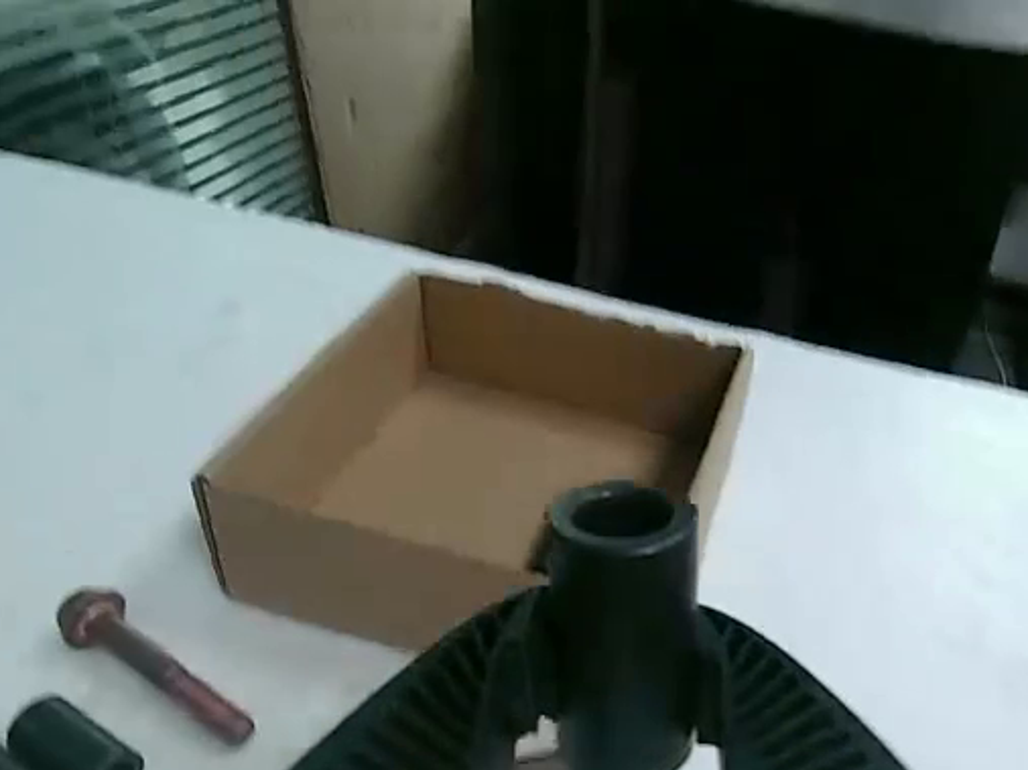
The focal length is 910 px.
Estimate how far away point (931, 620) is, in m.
0.345
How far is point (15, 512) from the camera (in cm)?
33.4
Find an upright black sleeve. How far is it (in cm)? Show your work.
Location: (622, 612)
Endpoints: (547, 640), (699, 627)
Span in the image = sqrt((699 - 547)^2 + (640 - 627)^2) = 153 px
Physical span ≈ 2.2 cm
Depth = focal length * physical span / span in the image = 910 * 2.2 / 153 = 13.1 cm
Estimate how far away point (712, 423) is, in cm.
39.8
